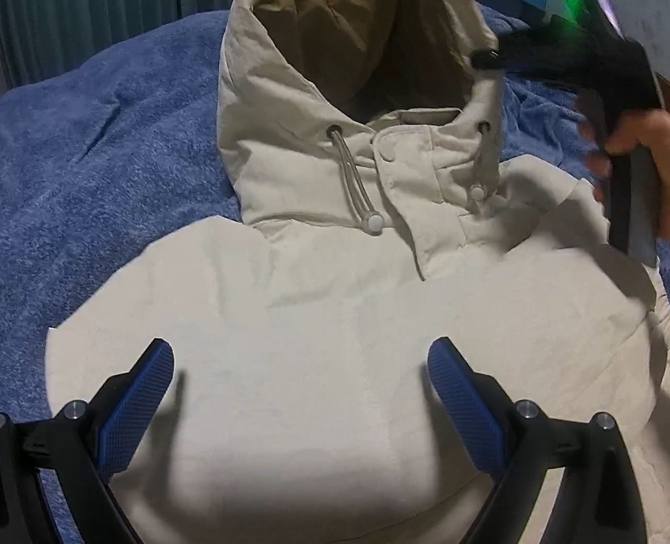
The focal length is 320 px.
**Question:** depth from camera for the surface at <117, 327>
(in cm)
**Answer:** 15.5 cm.

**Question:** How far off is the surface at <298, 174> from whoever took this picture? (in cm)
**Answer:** 22.2 cm.

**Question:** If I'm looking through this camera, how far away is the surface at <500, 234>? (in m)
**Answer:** 0.251 m.

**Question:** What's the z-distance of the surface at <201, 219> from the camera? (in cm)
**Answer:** 22.7 cm.

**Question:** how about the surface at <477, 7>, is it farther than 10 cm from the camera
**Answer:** Yes.

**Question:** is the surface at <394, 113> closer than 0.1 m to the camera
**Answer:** No.

